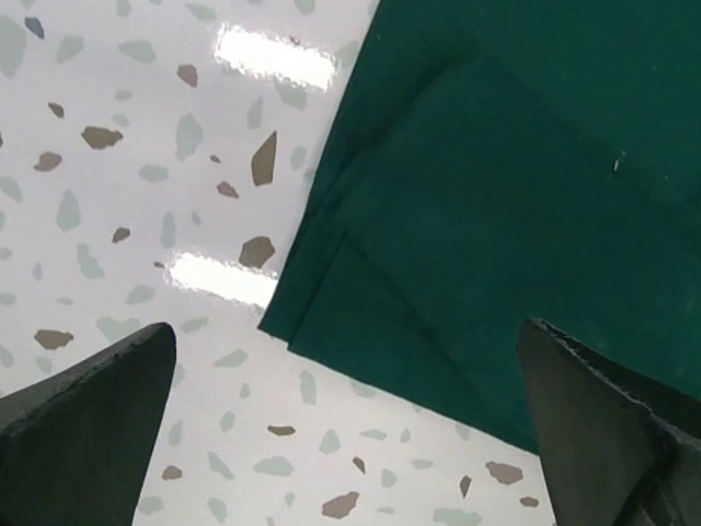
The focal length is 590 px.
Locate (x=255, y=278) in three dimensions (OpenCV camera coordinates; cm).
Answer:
(-4.6, 0.7, 29.3)

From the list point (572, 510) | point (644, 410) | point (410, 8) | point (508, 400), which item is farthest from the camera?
point (508, 400)

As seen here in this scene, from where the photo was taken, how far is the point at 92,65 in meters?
0.27

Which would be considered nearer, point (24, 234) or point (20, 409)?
point (20, 409)

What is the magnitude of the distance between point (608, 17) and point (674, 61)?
3.7 cm

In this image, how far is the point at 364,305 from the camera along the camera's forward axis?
0.29 meters

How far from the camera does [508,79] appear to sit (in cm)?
26.1

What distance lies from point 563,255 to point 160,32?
0.22 m

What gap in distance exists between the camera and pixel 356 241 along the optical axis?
0.930 feet

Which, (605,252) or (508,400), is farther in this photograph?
(508,400)

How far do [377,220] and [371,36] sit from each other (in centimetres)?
8.4

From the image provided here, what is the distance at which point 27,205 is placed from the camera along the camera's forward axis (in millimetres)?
291

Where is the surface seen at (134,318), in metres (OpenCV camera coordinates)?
(-0.108, 0.028, 0.302)

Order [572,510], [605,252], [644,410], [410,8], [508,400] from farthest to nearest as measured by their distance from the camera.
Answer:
1. [508,400]
2. [605,252]
3. [410,8]
4. [572,510]
5. [644,410]

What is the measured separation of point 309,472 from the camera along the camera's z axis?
31.8 centimetres

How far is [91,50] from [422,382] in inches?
8.84

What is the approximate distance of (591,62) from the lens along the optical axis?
10.11 inches

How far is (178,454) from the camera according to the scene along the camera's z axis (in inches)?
12.59

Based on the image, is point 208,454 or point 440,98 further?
point 208,454

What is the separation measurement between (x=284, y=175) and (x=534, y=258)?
126 mm

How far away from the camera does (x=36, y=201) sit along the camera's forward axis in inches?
11.43

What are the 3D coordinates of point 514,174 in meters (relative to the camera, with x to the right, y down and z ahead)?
(0.077, -0.042, 0.271)

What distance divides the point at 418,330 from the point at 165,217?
0.14 m
